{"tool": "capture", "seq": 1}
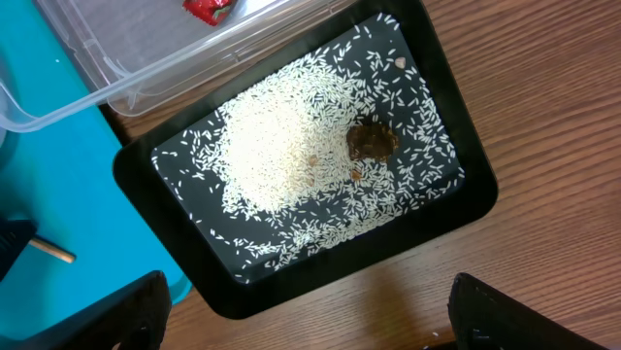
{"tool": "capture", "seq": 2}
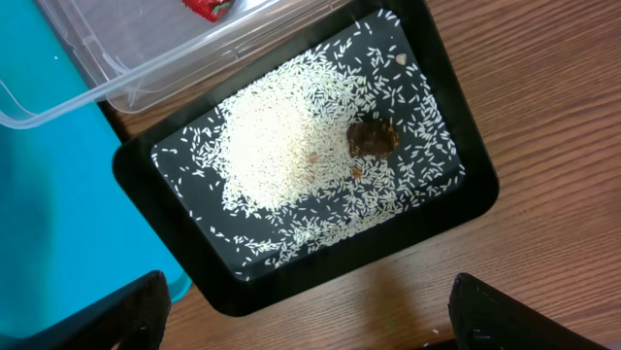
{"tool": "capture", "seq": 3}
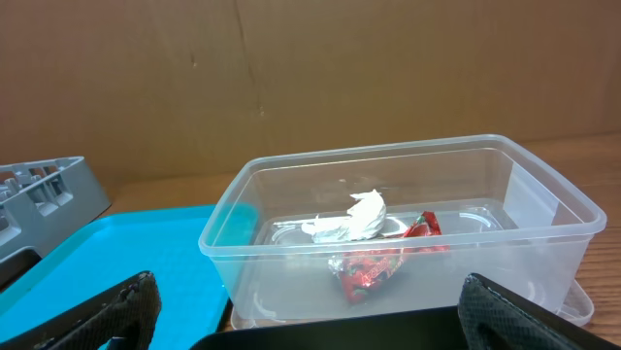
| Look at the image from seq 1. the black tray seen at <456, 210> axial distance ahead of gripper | 16.6 centimeters |
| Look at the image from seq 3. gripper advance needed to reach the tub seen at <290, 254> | 12.6 centimeters |
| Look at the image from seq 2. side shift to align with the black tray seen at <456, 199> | 13.2 centimeters to the right |
